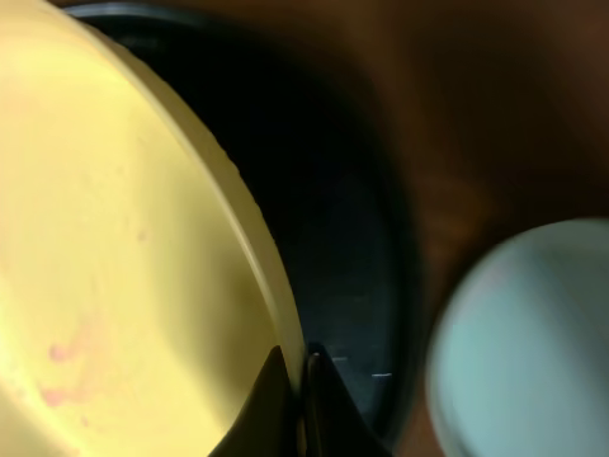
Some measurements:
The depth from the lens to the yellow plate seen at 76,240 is 0.132 meters.
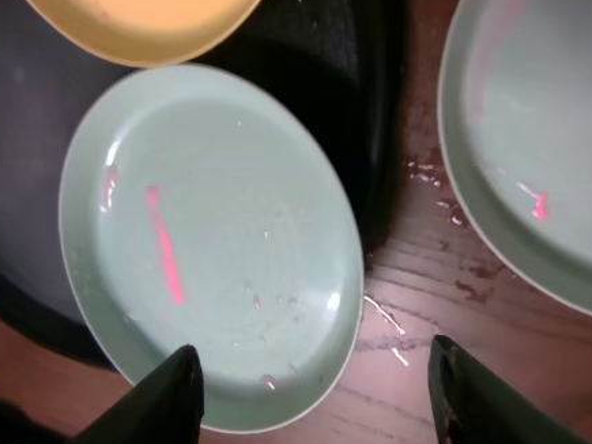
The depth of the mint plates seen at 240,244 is 0.237 meters.
